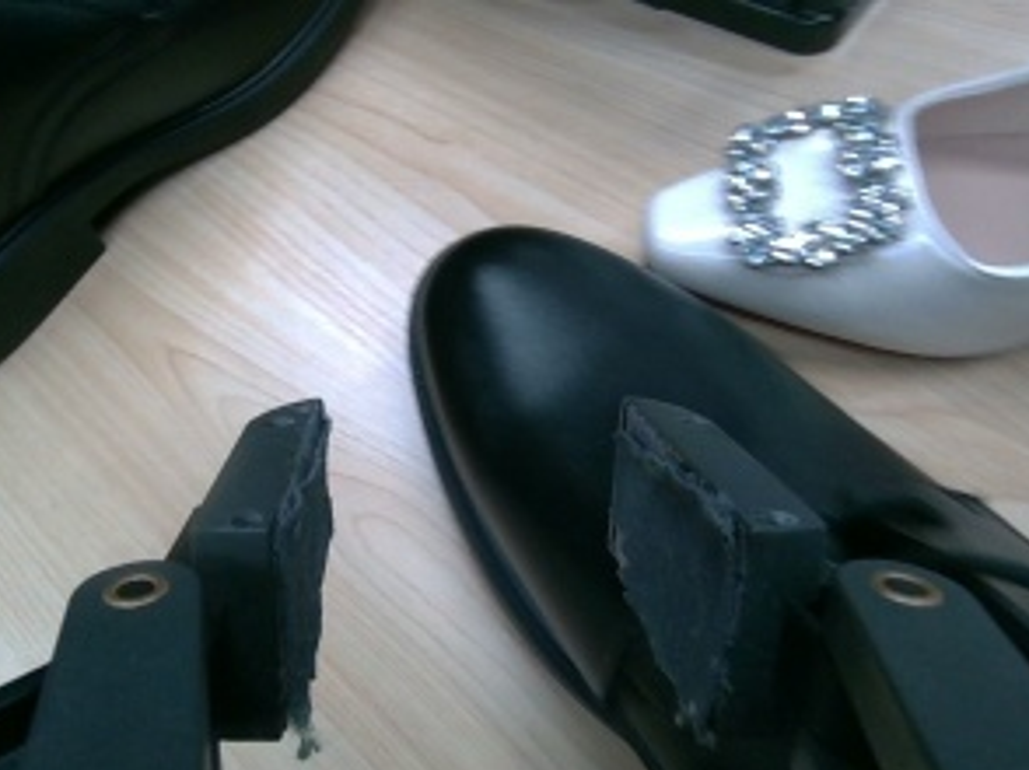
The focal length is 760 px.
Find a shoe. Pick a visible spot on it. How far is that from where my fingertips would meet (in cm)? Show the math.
Where the fingertips would meet: at (471, 463), depth ≈ 11.2 cm
Shoe: at (929, 229), depth ≈ 18.6 cm
Forward = object depth - fingertip depth = 18.6 - 11.2 = 7.4 cm
Right of the fingertips ≈ 11.9 cm
Down from the fingertips ≈ -5.3 cm
Total distance = √(forward² + right² + down²) = √(7.4² + 11.9² + (-5.3)²) = 15.0 cm
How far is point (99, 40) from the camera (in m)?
0.249
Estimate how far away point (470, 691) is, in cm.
20.2
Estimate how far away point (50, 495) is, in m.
0.255
